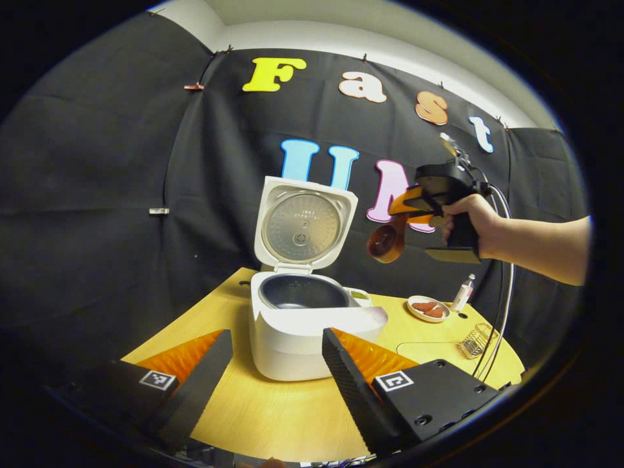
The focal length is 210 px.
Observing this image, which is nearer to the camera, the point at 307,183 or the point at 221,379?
the point at 221,379

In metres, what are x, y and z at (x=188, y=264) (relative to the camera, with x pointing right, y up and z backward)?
(-0.588, -0.165, -0.858)

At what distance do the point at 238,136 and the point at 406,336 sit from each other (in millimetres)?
1097

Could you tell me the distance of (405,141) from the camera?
2.661 ft

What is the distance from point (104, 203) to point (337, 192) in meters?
0.768

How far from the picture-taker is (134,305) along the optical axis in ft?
1.996

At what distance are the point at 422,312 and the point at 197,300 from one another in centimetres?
105.3

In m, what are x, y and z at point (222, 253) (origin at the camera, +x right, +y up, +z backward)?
(-0.414, -0.102, -0.899)

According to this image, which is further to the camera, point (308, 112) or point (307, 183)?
point (308, 112)

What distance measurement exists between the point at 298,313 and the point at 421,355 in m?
0.432

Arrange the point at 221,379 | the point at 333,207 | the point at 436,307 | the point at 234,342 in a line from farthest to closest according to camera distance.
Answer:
the point at 436,307 → the point at 333,207 → the point at 234,342 → the point at 221,379

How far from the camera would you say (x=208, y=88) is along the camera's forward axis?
0.712 meters

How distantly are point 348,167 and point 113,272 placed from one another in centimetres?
108.1

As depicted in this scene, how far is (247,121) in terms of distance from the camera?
796 mm

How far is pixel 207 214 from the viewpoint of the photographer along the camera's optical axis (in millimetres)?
851

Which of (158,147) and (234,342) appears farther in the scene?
(158,147)

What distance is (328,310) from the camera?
31.9cm

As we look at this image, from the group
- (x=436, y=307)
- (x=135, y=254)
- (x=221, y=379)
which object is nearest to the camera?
(x=221, y=379)

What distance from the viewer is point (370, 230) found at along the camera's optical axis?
88.0 centimetres

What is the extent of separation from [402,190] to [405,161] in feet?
0.510

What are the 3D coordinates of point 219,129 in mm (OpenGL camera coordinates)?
(-398, 556, -771)

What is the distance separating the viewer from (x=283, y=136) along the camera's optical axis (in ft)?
2.686

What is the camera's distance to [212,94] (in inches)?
28.49
